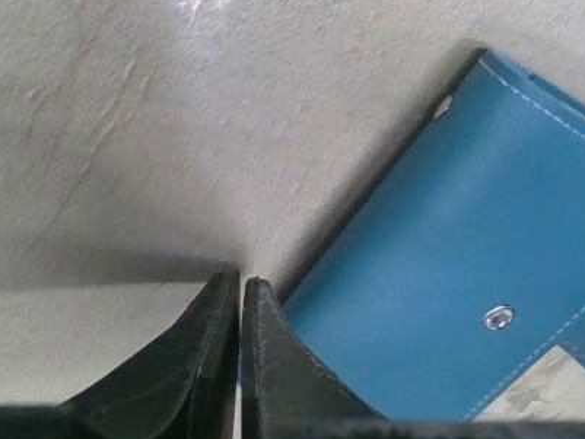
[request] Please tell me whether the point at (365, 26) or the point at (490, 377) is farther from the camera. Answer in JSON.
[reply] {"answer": "point at (490, 377)"}
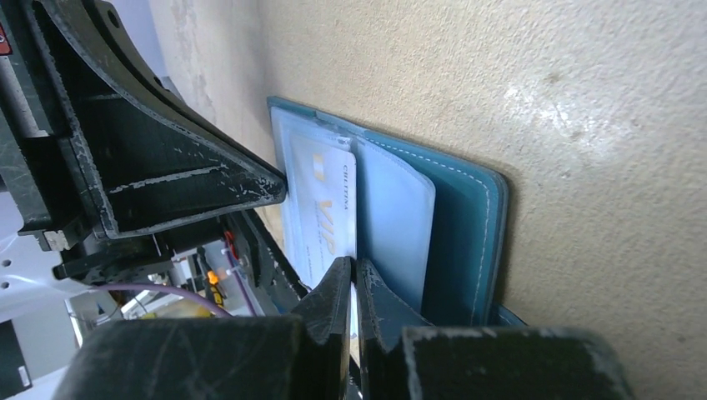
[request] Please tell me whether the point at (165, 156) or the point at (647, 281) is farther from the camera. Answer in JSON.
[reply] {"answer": "point at (165, 156)"}
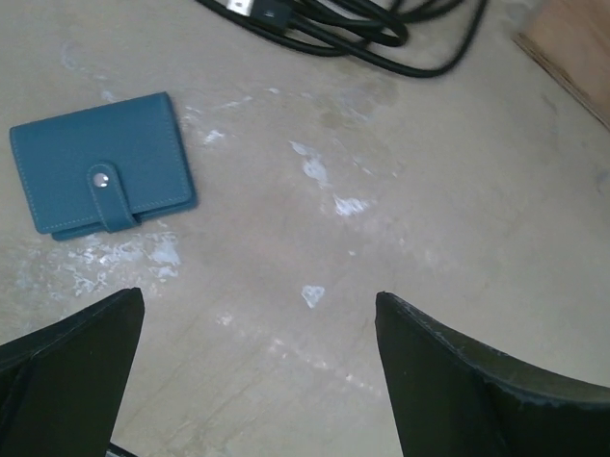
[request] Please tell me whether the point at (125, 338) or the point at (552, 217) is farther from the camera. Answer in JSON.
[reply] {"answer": "point at (552, 217)"}
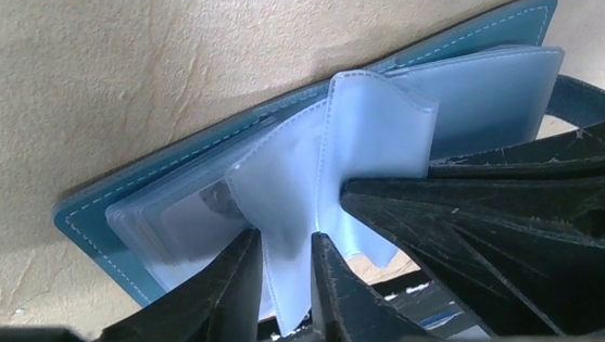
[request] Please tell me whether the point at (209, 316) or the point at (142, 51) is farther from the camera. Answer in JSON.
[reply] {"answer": "point at (142, 51)"}
